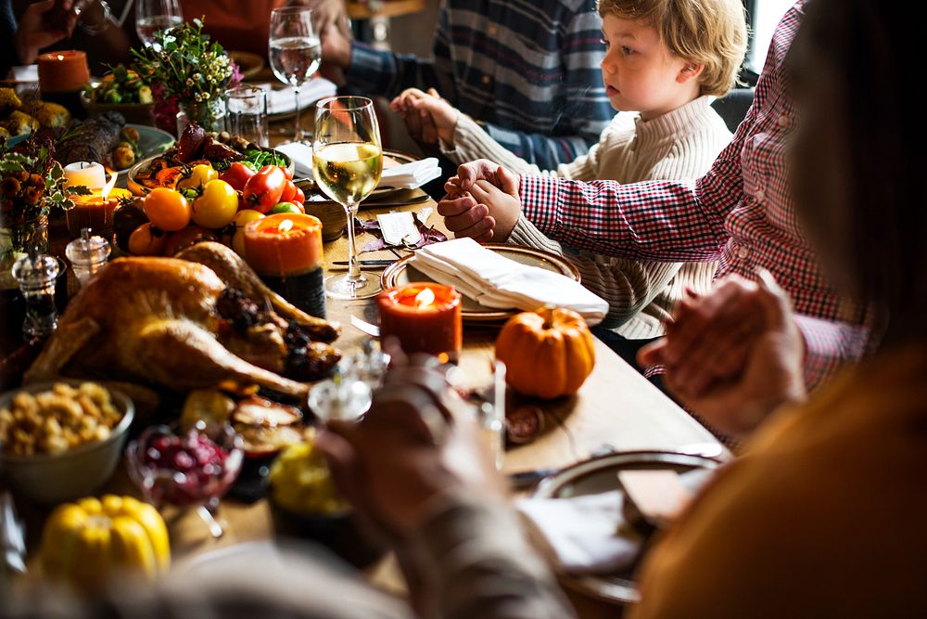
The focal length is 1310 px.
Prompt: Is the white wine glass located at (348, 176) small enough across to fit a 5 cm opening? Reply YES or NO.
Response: NO.

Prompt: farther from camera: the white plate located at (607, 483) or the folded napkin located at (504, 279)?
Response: The folded napkin.

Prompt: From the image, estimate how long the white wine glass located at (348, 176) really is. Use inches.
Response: 9.3 in.

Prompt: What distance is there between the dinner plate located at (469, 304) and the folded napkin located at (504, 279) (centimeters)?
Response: 4.9 cm.

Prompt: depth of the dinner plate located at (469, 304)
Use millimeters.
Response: 1481 mm.

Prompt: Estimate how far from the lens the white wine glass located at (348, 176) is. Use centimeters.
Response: 154.7 cm.

